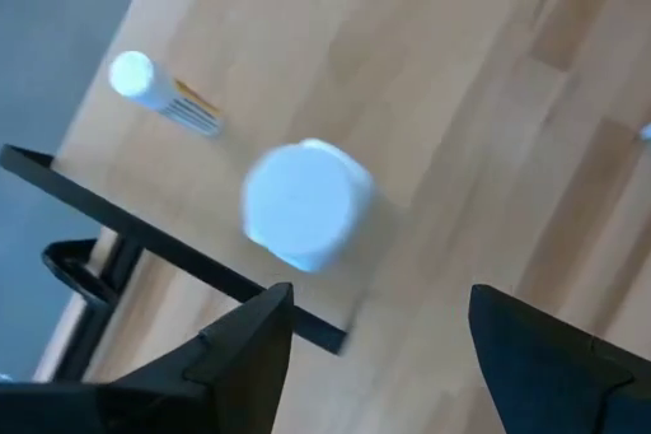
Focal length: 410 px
Measured horizontally, which is nearer the left border of the photo: the white-capped bottle seen at 305,203 or the orange label seen at 160,94? Answer: the orange label
Starting your eye at the orange label seen at 160,94 in the image and moving it to the white-capped bottle seen at 305,203, does your gaze move right or left? Answer: right
Zoomed in at the bottom of this image and scrolling up, which of the white-capped bottle seen at 305,203 or the orange label seen at 160,94 comes into view first? Answer: the white-capped bottle
If y grows downward from the top of the photo, does the orange label seen at 160,94 have a smaller y than the white-capped bottle seen at 305,203? Answer: yes
